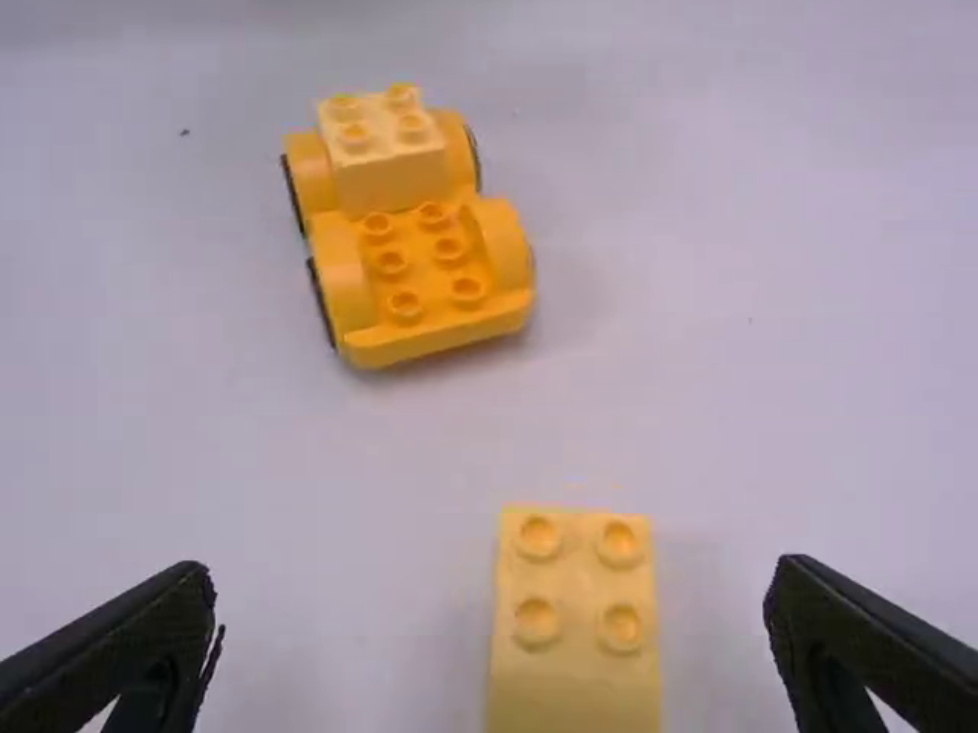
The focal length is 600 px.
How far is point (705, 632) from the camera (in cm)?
13.4
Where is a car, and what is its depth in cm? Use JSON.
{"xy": [436, 283], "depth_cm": 16.5}
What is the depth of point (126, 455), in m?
0.154
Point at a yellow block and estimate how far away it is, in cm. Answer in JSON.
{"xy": [381, 148], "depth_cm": 17.0}
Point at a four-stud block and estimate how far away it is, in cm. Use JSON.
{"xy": [576, 642], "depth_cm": 10.9}
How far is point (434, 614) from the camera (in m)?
0.134
